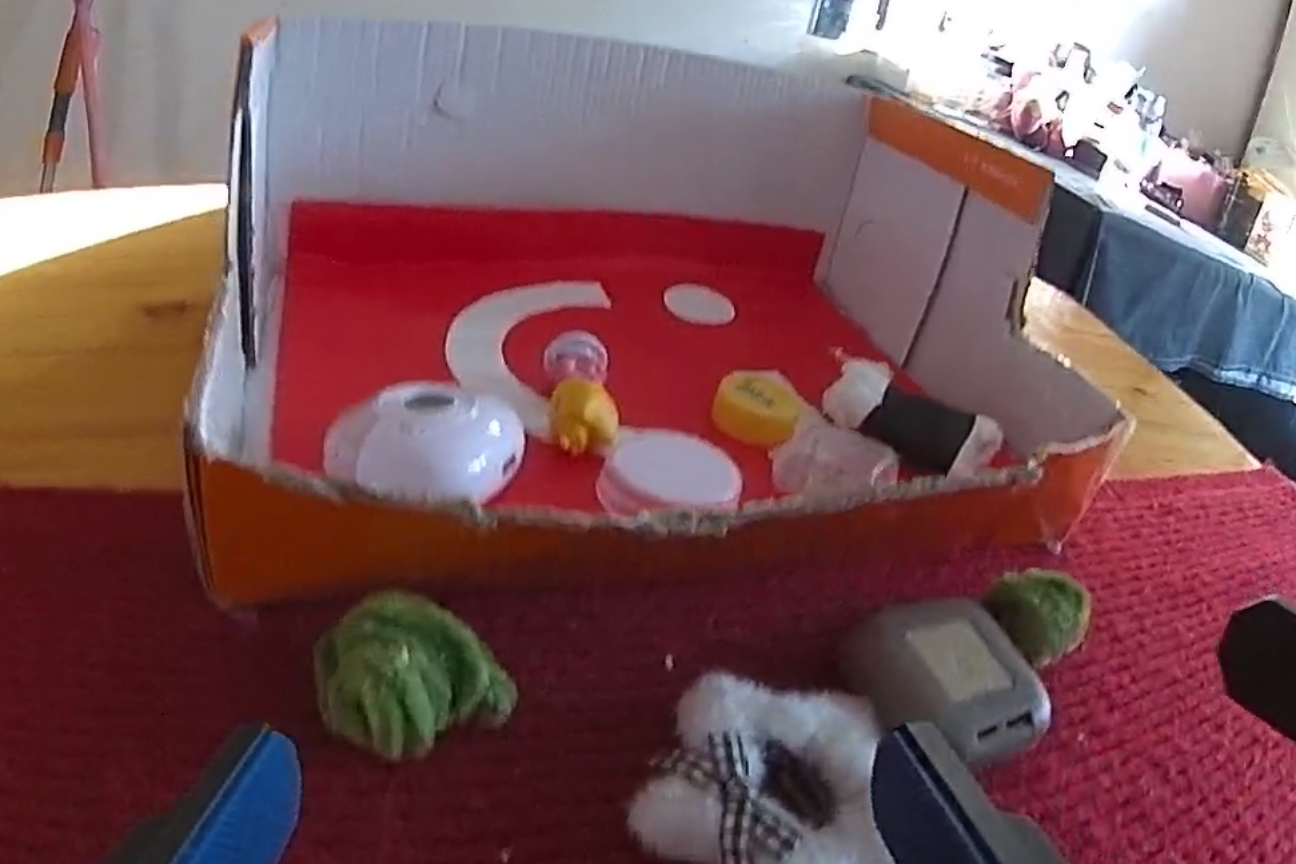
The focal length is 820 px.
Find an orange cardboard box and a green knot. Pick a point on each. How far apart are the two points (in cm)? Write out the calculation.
Orange cardboard box: pixel (393, 111), depth ≈ 30.7 cm
Green knot: pixel (399, 672), depth ≈ 14.9 cm
Gap in the image plane ≈ 19.8 cm
Depth gap = 30.7 - 14.9 = 15.8 cm
Straight-line distance = sqrt(gap in the image plane^2 + depth gap^2) = sqrt(19.8^2 + 15.8^2) = 25.3 cm
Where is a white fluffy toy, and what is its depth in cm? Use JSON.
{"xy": [764, 793], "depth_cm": 15.4}
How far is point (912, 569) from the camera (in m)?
0.238
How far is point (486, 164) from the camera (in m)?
0.333
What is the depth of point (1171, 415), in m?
0.414
